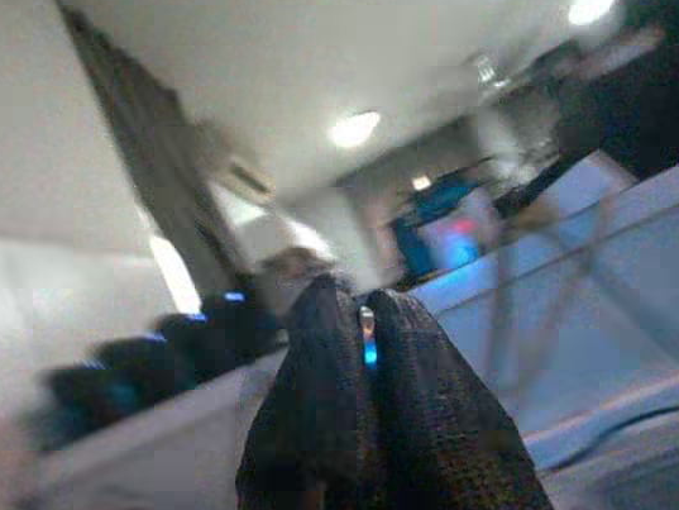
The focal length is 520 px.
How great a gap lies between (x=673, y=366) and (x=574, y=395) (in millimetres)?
100

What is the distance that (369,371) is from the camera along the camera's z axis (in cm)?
7.3

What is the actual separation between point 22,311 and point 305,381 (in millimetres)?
887

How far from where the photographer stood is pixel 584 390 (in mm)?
536

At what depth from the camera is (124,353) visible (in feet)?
2.42

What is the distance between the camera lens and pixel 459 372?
0.07 meters

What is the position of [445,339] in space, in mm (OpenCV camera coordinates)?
(16, 13, 78)

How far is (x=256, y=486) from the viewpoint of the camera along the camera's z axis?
0.06 metres

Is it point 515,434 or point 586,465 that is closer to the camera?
point 515,434

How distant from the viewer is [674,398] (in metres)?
0.53

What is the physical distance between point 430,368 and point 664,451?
0.53 meters

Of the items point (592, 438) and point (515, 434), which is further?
point (592, 438)

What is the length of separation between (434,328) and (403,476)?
0.03 m

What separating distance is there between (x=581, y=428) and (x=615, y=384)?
5.8cm

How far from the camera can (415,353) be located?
2.84 inches

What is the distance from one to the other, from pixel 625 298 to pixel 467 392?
1.774 feet

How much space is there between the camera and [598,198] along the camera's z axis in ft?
1.75

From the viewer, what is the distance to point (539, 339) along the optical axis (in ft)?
1.76

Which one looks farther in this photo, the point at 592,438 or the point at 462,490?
the point at 592,438

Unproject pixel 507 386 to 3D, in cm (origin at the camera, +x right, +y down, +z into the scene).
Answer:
(17.6, 13.8, 54.0)

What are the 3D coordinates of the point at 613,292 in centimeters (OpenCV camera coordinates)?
(28.1, 3.9, 53.3)
